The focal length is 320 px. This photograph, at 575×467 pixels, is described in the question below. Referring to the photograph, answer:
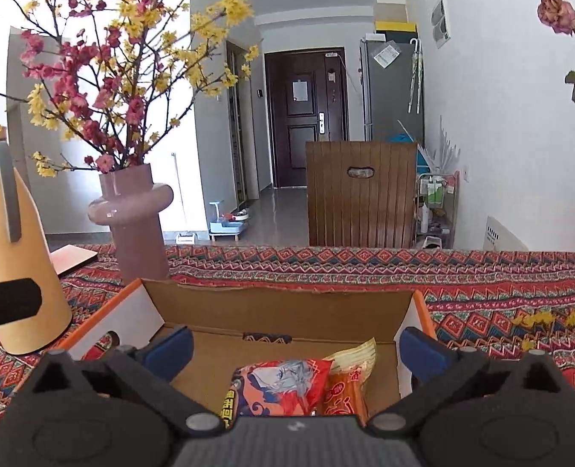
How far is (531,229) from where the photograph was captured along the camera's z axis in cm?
87.2

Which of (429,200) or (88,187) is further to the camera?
(88,187)

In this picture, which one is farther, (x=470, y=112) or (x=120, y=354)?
(x=470, y=112)

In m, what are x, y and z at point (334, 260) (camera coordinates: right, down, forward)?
(0.081, 0.047, 0.544)

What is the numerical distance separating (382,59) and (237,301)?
2.88 m

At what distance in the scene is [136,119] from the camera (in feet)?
1.26

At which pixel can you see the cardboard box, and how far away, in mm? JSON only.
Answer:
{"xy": [279, 309], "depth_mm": 333}

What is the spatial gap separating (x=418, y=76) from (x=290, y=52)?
2353 millimetres

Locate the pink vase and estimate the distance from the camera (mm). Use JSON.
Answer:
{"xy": [134, 224], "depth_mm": 451}

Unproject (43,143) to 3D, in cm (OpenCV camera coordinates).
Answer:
(-294.9, -113.8, 287.7)

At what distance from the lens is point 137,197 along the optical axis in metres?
0.44

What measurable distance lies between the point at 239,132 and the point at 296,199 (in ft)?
3.74

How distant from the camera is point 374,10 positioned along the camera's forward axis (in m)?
3.15

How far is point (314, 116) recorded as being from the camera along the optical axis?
4.50 metres

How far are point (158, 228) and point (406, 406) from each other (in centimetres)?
49.3

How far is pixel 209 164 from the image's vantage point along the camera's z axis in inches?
114.96

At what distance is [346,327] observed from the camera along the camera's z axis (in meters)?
0.32

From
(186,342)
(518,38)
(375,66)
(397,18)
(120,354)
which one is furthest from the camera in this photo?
(397,18)

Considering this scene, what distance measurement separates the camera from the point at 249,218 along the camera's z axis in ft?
11.40
